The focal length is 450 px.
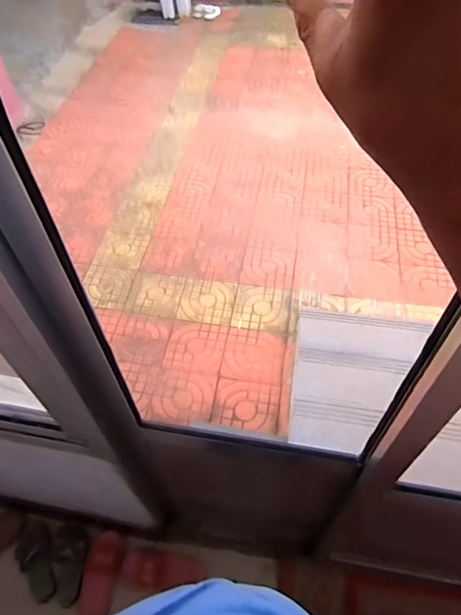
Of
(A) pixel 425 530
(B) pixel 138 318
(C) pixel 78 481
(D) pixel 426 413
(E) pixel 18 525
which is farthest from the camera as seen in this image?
(B) pixel 138 318

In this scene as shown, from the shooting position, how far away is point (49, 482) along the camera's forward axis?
4.692ft

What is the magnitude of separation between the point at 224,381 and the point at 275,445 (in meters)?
1.573

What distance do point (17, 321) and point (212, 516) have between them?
1.224m

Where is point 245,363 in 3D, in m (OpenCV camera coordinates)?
(0.081, 0.309, 2.509)

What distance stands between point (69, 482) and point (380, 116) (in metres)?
1.487

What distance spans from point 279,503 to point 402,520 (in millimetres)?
388

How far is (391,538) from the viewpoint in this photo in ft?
4.346

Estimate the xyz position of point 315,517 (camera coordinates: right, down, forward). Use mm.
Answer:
(269, 664, 1454)

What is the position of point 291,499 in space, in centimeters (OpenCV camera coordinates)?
(19.6, 61.8, 148.4)

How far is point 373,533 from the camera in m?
1.354

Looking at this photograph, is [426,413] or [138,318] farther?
[138,318]

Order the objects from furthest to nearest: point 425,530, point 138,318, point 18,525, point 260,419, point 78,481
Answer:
point 138,318
point 260,419
point 18,525
point 78,481
point 425,530

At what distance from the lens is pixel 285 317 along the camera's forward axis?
2546mm

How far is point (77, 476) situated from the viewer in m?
1.429

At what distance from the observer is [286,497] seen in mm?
1487

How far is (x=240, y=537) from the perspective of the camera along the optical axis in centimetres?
156.8

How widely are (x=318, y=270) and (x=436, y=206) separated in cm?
251.2

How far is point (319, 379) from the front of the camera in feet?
6.811

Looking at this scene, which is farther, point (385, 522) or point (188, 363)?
point (188, 363)

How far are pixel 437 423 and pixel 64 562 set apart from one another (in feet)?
4.659

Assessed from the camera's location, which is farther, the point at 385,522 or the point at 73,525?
the point at 73,525

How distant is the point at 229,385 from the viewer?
94.86 inches
